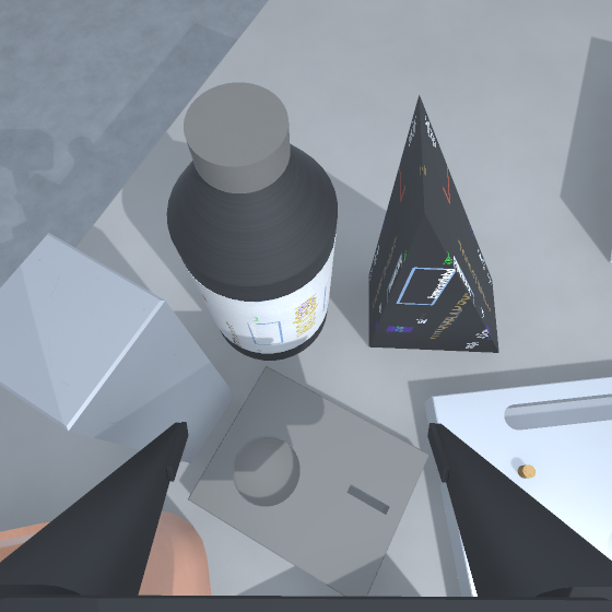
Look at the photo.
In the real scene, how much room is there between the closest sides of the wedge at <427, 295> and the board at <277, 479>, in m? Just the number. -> 0.04
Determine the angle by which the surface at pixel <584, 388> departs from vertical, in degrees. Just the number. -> 90
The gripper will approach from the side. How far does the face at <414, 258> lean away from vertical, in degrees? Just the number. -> 0
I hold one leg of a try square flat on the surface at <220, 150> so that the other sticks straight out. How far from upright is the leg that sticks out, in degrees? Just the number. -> 0
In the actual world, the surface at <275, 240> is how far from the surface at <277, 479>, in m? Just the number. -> 0.13
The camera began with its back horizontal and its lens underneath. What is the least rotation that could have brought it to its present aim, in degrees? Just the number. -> 21
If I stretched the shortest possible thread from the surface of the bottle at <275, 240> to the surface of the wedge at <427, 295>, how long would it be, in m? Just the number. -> 0.02
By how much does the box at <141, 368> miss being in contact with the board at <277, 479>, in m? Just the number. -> 0.01
